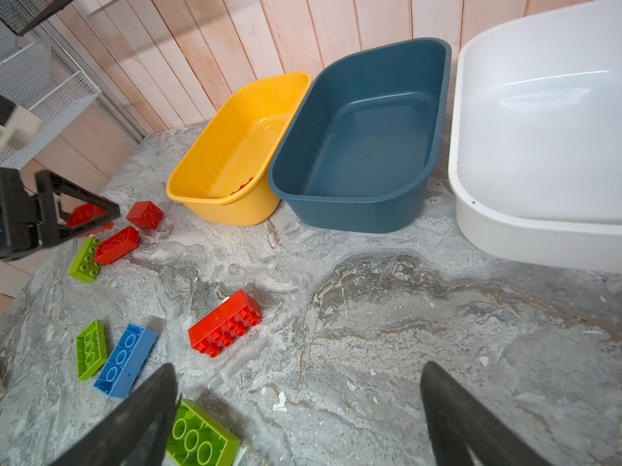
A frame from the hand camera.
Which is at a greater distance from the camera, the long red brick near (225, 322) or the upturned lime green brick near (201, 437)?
long red brick
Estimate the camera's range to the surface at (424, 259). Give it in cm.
24.7
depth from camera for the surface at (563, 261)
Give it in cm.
19.6
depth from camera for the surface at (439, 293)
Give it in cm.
22.7
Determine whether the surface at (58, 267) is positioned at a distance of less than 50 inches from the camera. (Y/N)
Y
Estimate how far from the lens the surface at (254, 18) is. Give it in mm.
452
